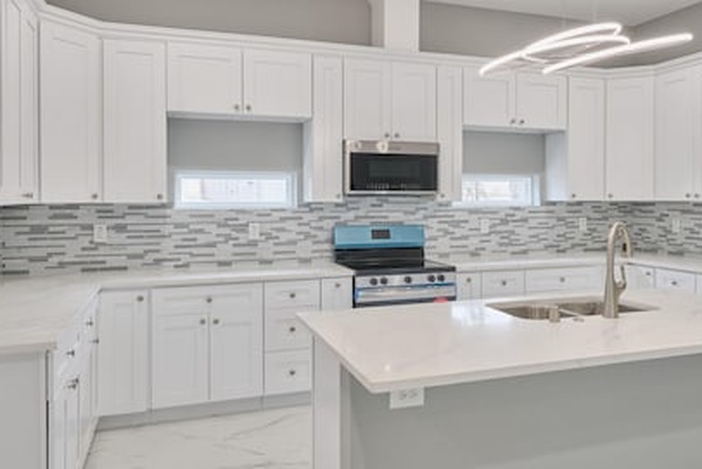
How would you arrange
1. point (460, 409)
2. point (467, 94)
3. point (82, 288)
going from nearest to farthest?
point (460, 409) < point (82, 288) < point (467, 94)

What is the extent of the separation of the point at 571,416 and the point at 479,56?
350cm

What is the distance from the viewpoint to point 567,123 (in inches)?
192

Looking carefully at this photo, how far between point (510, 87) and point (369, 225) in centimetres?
161

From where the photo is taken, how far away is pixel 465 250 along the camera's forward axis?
16.6ft

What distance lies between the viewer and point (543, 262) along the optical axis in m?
4.60

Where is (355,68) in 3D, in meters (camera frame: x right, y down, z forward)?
(0.04, -1.22, 4.34)

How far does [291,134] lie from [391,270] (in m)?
1.33

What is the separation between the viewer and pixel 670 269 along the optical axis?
14.2 ft

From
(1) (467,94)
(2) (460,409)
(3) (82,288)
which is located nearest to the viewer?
(2) (460,409)

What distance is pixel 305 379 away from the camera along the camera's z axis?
4.12 metres

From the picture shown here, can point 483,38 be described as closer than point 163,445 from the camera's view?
No

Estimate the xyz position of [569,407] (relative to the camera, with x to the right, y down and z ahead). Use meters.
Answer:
(0.85, 0.67, 2.31)

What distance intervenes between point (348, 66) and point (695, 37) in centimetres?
295

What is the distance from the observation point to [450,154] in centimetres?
458

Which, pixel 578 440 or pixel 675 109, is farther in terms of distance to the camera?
pixel 675 109

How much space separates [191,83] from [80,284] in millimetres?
1456

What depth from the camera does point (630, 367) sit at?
2.37 meters

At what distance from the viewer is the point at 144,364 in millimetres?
3786

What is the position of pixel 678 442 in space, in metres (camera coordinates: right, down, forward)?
(1.36, 0.86, 2.45)

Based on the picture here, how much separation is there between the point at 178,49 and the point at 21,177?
1.37 metres

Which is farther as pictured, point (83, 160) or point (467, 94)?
point (467, 94)

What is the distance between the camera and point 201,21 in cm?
434
